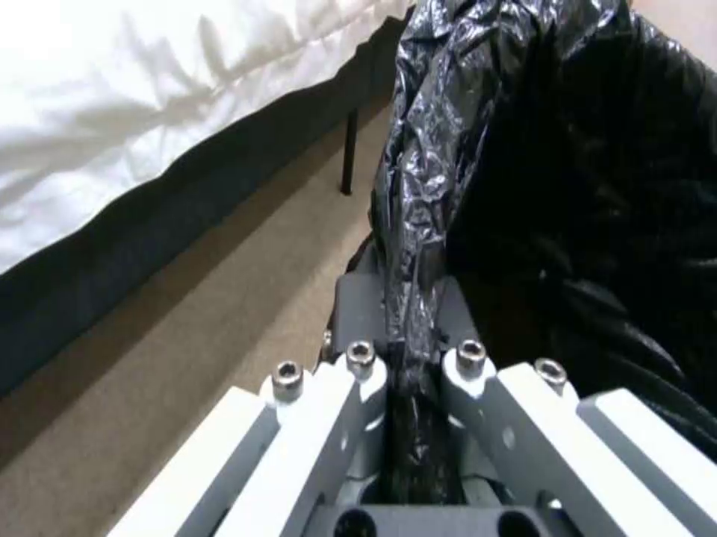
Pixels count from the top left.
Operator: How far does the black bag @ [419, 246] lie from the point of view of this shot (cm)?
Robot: 10.6 cm
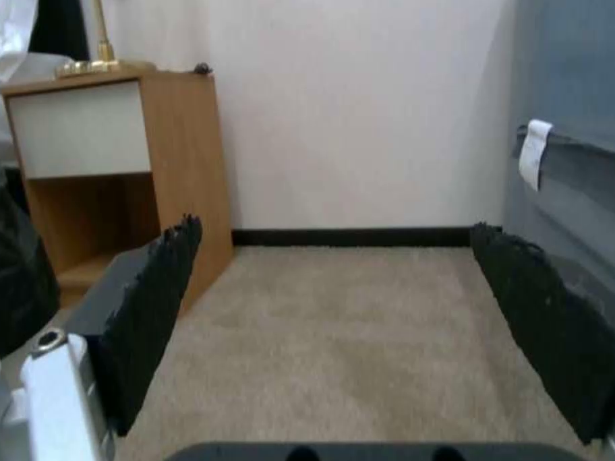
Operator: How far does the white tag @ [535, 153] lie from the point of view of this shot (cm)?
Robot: 61.5 cm
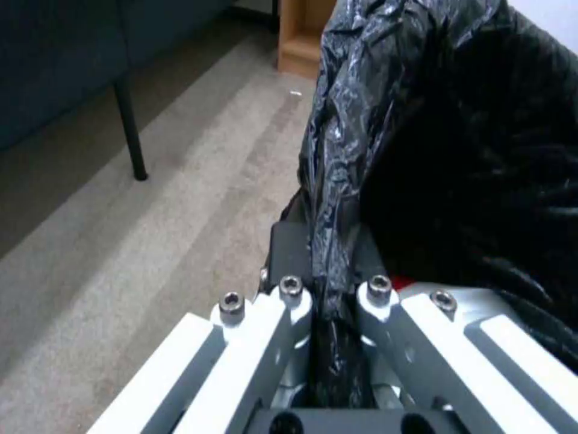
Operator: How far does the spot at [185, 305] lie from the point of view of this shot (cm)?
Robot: 49.0 cm
